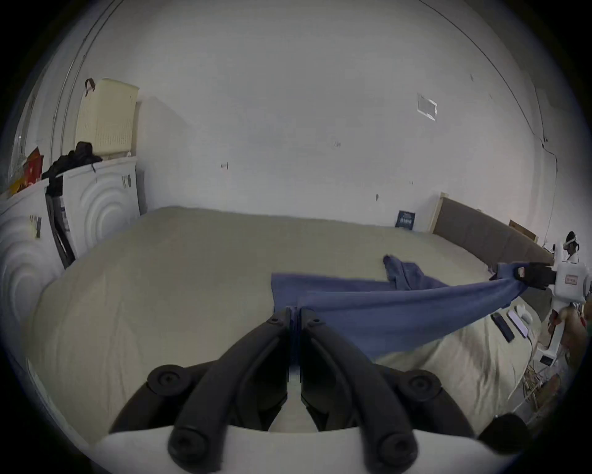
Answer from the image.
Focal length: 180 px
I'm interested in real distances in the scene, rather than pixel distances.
dist the point at <262, 164> to the point at <278, 132>:
20.2 centimetres
range to the point at <208, 359>:
22.4 centimetres
depth of the point at <230, 278>:
43.5 centimetres
